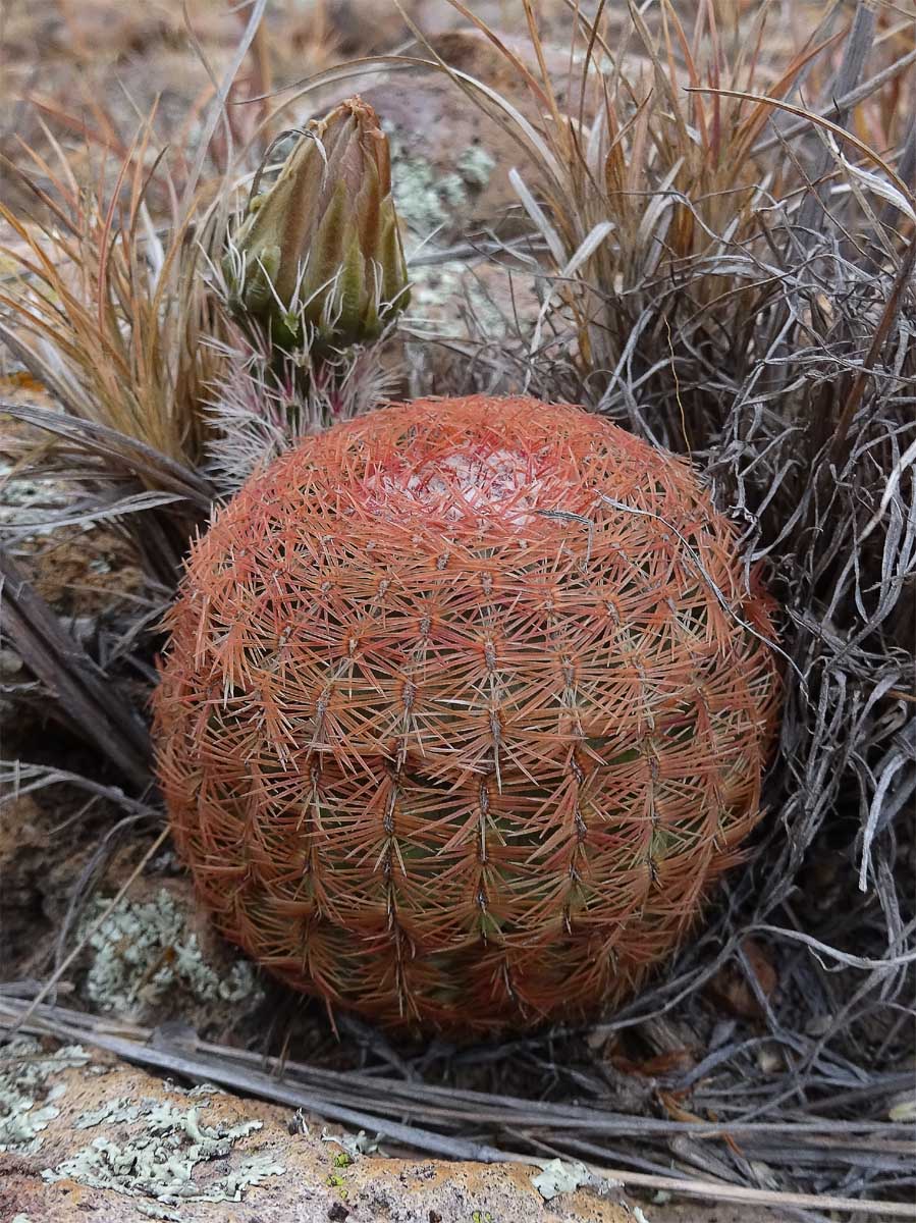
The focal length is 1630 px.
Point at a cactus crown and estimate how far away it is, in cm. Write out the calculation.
Pixel: (465, 714)
Opposite edges: (342, 1003), (592, 416)
Apparent span = √((592 - 342)² + (1003 - 416)²) = 638 px
Physical span ≈ 6.9 cm
Distance = focal length · physical span / apparent span = 1630 · 6.9 / 638 = 17.6 cm
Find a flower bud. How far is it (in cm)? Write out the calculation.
Pixel: (323, 240)
Opposite edges: (299, 348), (358, 98)
Apparent span = √((358 - 299)² + (348 - 98)²) = 257 px
Physical span ≈ 3.2 cm
Distance = focal length · physical span / apparent span = 1630 · 3.2 / 257 = 20.3 cm
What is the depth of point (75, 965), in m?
0.208
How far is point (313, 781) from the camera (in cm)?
17.2
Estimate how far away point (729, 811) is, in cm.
18.5
